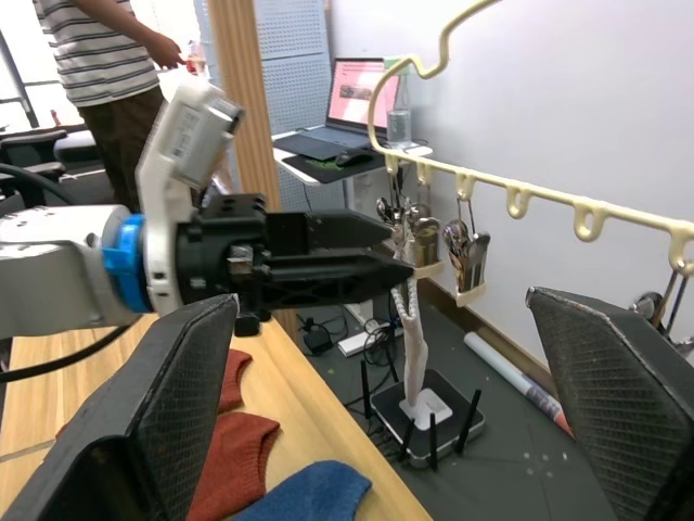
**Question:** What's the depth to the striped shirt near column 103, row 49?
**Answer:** Roughly 1.185 m from the viewpoint.

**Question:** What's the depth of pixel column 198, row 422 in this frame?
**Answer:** It's 0.079 m away.

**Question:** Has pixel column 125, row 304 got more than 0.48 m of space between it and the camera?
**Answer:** No.

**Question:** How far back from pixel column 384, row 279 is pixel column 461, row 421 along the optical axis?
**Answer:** Pixel column 461, row 421 is farther by 0.945 m.

